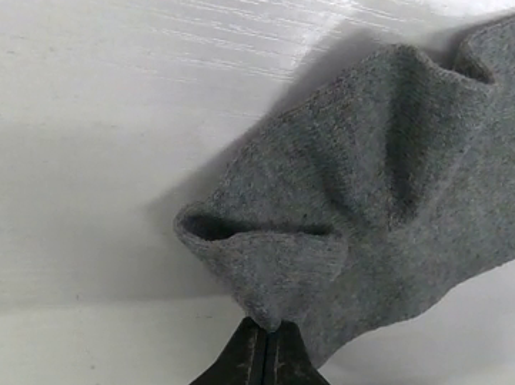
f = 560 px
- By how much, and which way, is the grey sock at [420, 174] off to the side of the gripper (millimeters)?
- Roughly 36 millimeters right.
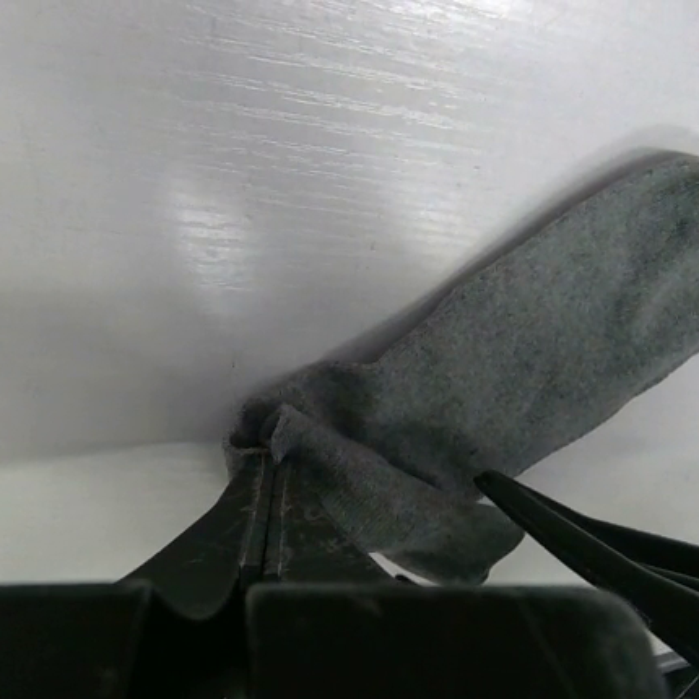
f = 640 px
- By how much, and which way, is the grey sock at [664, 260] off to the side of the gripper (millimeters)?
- Roughly 102 millimeters right.
